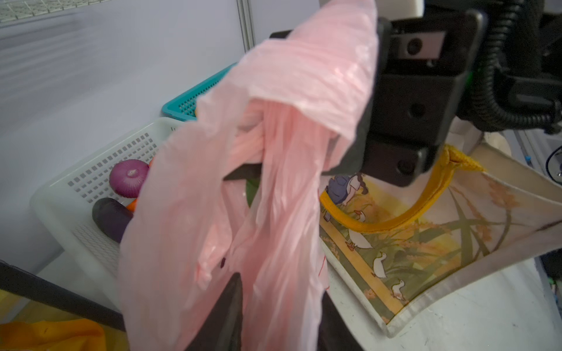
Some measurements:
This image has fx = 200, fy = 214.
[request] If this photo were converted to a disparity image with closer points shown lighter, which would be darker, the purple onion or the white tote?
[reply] the purple onion
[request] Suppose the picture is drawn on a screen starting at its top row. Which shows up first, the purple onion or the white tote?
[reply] the purple onion
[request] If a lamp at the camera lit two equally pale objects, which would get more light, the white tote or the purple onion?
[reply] the white tote
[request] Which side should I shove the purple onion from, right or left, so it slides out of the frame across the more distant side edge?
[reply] left
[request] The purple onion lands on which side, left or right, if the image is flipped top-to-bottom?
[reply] left
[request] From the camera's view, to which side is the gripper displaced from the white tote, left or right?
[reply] left
